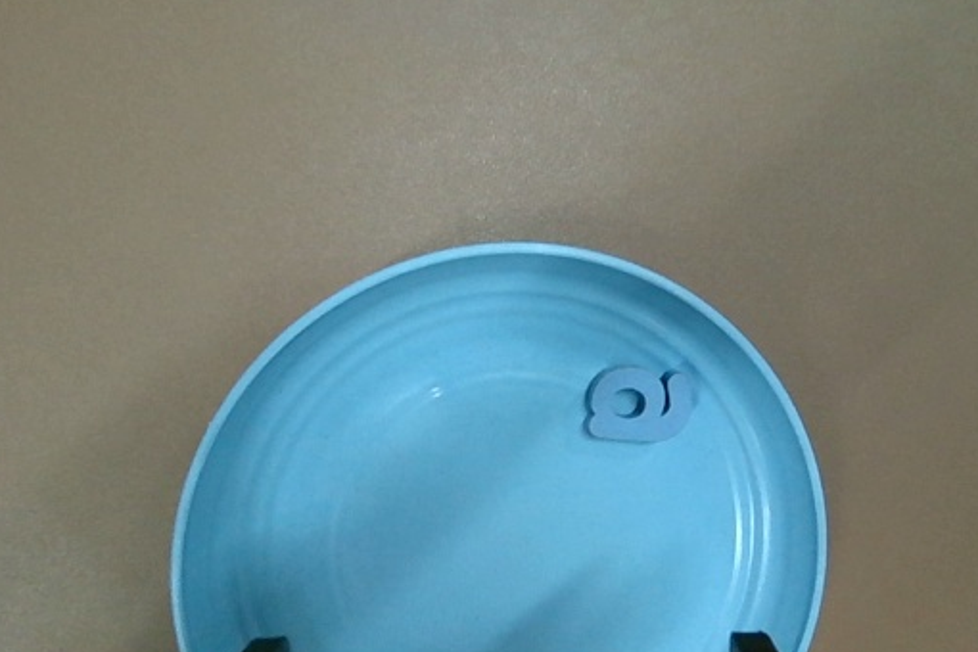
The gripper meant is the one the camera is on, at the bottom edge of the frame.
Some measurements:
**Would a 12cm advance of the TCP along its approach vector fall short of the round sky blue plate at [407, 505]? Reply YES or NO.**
NO

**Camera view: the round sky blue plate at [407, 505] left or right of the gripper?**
left

